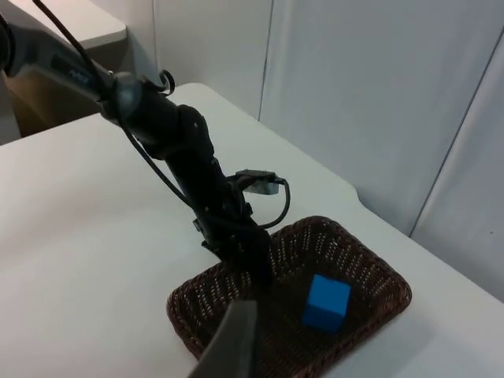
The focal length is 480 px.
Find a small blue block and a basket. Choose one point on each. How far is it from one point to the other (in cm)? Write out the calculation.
Small blue block: pixel (324, 314), depth ≈ 62.7 cm
Basket: pixel (313, 246), depth ≈ 74.6 cm
Offset across the image ≈ 7.8 cm
Depth offset = 74.6 - 62.7 = 11.9 cm
Distance = √(offset across the image² + depth offset²) = √(7.8² + 11.9²) = 14.2 cm
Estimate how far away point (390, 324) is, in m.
0.692
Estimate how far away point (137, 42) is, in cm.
127.2
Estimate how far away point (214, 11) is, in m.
0.983
